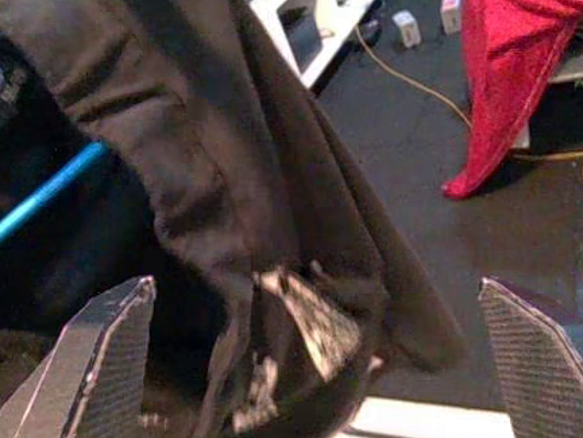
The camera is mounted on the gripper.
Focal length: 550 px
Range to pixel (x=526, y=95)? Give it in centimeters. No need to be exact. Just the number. 115
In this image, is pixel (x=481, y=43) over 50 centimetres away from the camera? yes
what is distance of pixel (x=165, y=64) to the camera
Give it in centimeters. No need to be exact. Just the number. 23
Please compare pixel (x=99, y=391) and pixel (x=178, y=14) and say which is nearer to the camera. pixel (x=99, y=391)
